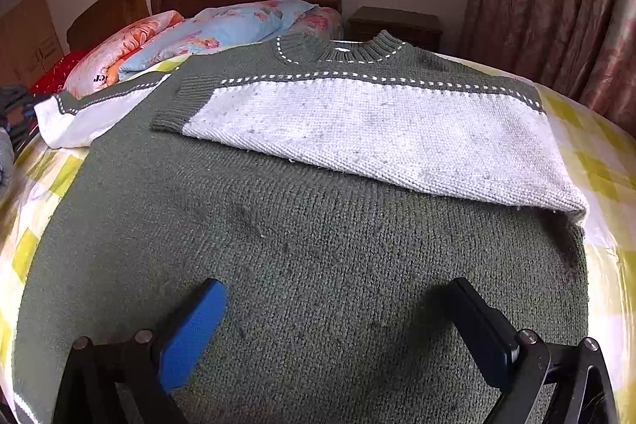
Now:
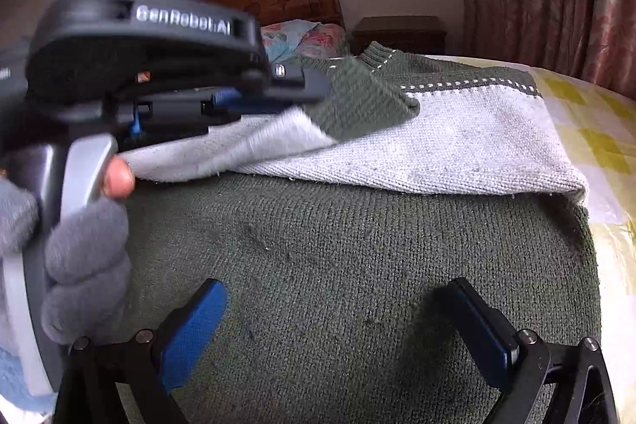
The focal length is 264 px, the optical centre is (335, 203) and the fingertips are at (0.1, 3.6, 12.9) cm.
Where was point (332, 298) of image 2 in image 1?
[334, 297]
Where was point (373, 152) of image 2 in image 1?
[381, 143]
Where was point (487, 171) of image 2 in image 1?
[497, 180]
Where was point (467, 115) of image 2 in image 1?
[476, 120]
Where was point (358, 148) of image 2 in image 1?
[366, 137]
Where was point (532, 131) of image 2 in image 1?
[538, 146]
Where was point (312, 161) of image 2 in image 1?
[316, 144]
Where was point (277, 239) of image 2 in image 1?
[275, 226]
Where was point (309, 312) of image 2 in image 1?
[308, 311]
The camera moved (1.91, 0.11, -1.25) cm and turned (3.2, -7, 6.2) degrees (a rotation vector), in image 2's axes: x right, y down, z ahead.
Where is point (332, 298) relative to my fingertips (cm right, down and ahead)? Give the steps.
Same point in image 1: (334, 297)
Lens distortion: small
Corrected for the turn = (334, 297) rotated by (-3.2, 7, -6.2) degrees = (378, 313)
Shift in x = 378 − 332 = 46 px
Pixels from centre = 378 − 335 = 43 px
Depth = (focal length × move right − pixels from centre × move ahead) / shift = (264 × 1.91 − 43 × (-1.25)) / 46 = (504.24 − (-53.75)) / 46 = 557.99 / 46 = 12.1 cm
Right of the camera ≈ -0.1 cm
Down from the camera ≈ 4.6 cm
From the fingertips = (right, down, depth) − fingertips = (-0.1, 4.6, 12.1) − (0.1, 3.6, 12.9) = (-0.2, 1.0, -0.8) cm
Between the fingers? yes
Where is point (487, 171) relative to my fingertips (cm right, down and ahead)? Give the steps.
Same point in image 1: (497, 180)
Lens distortion: too large to triangulate
Estimated depth ≈ 12.8 cm
Right of the camera ≈ 8.5 cm
Down from the camera ≈ -1.8 cm
From the fingertips = (right, down, depth) − fingertips = (8.5, -1.8, 12.8) − (0.1, 3.6, 12.9) = (8.4, -5.4, -0.1) cm
Between the fingers? no
